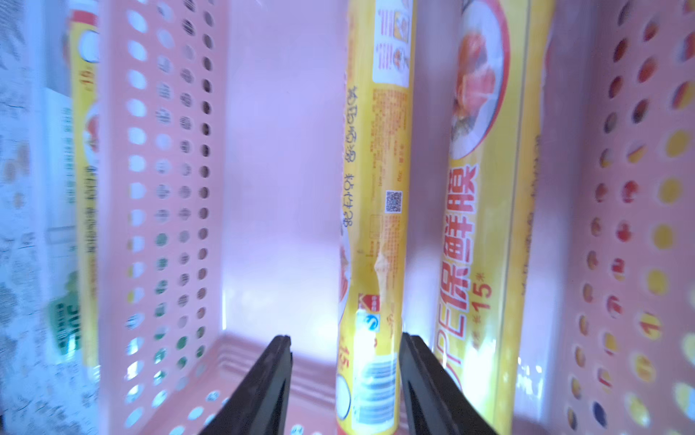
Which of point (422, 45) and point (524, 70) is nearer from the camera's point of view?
point (524, 70)

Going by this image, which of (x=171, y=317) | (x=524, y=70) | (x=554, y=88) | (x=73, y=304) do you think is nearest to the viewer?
(x=524, y=70)

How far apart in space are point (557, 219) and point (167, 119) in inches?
9.59

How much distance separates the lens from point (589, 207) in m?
0.12

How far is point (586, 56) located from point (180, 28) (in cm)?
24.3

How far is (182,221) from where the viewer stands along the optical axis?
175 millimetres

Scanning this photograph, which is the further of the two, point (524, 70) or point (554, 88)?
point (554, 88)

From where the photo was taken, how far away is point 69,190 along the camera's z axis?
0.22 metres

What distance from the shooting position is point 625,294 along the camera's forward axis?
97 mm

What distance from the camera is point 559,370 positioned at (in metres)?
0.13

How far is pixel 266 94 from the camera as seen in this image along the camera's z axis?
0.636 feet

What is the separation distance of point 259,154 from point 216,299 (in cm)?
12.2

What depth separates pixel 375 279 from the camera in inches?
5.11

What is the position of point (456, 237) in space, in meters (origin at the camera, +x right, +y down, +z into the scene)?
(0.058, 0.011, 0.124)

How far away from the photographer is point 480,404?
118 mm

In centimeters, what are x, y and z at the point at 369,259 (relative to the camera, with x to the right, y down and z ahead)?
(1.4, 2.3, 12.9)

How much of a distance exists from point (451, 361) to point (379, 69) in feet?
0.47

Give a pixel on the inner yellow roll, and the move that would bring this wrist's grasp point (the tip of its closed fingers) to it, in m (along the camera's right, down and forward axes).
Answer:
(375, 189), offset (0.017, -0.063, 0.033)

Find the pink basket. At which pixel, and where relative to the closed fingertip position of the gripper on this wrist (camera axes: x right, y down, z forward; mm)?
(165,189), offset (-118, -66, 67)
